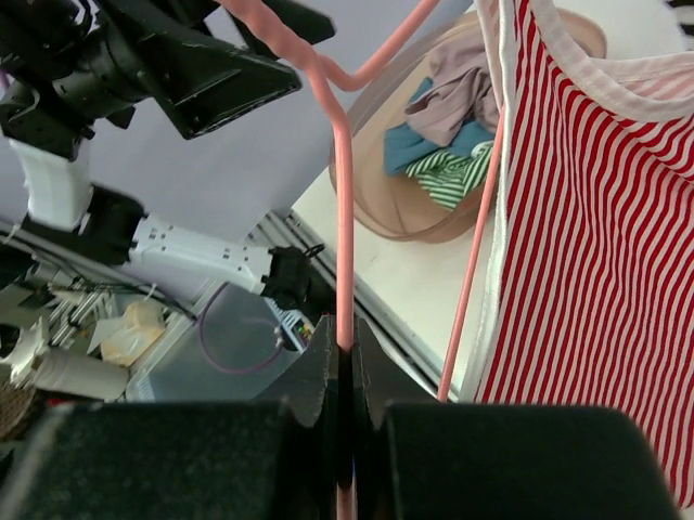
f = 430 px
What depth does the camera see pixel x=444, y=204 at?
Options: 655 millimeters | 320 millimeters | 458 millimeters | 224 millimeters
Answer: 655 millimeters
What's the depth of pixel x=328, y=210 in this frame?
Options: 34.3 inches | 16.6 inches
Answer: 34.3 inches
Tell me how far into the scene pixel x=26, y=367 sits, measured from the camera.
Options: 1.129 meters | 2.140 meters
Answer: 1.129 meters
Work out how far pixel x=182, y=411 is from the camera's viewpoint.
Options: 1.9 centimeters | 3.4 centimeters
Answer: 3.4 centimeters
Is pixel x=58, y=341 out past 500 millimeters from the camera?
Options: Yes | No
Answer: Yes
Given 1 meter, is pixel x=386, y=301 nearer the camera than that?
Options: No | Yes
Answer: Yes
